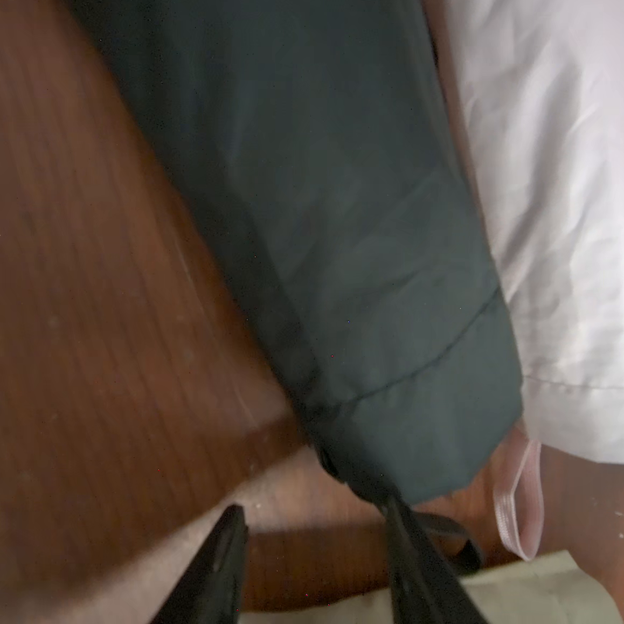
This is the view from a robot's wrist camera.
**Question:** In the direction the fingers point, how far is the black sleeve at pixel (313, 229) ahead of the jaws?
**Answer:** Roughly 0.8 centimetres.

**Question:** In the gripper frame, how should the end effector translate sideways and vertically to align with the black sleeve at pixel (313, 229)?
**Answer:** Left by 0.1 centimetres and up by 6.9 centimetres.

